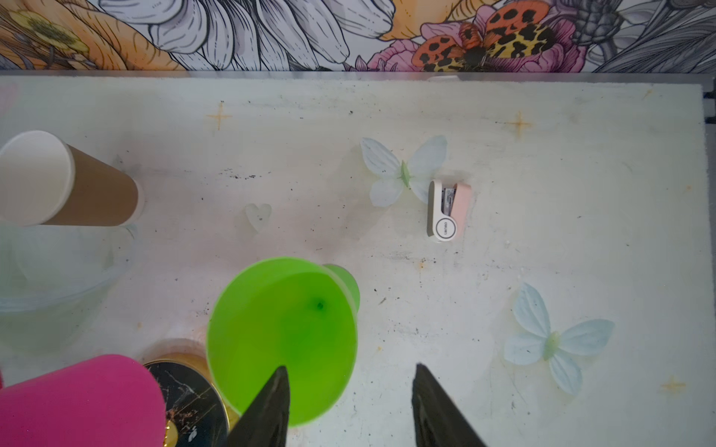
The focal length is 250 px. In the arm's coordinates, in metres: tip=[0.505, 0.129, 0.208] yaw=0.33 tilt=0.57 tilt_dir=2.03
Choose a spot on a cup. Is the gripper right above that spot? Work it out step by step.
Cup: at (58, 187)
Where the gripper would land: (354, 344)
Error right in the image: about -0.285 m
Error up in the image: about 0.109 m
Image right, in the arm's axes = (cos(yaw), sin(yaw)) = (cos(0.33), sin(0.33)) = (0.946, 0.324)
Image up, in the arm's axes = (-sin(yaw), cos(yaw)) = (-0.324, 0.946)
Move = error right * image right + error up * image up = -0.285 * (0.946, 0.324) + 0.109 * (-0.324, 0.946) = (-0.305, 0.011) m
New position = tip + move = (0.505, 0.129) + (-0.305, 0.011) = (0.200, 0.140) m
Distance to move = sqrt((-0.305)^2 + 0.011^2) = 0.305 m
Lined up (within 0.02 m)? 0.305 >= 0.02, so no
